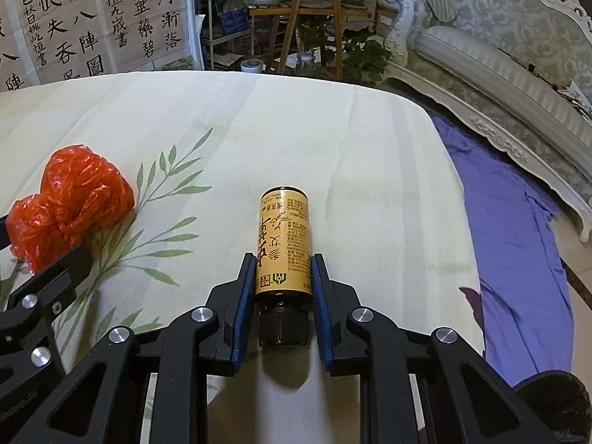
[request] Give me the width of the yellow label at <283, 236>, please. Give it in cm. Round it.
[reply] 2 centimeters
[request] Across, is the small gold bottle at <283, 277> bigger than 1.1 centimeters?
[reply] yes
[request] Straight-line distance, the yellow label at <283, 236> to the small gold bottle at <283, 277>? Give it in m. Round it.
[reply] 0.02 meters
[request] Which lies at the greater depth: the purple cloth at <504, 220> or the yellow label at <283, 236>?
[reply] the purple cloth
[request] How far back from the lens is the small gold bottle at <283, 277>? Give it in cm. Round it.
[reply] 10 centimeters
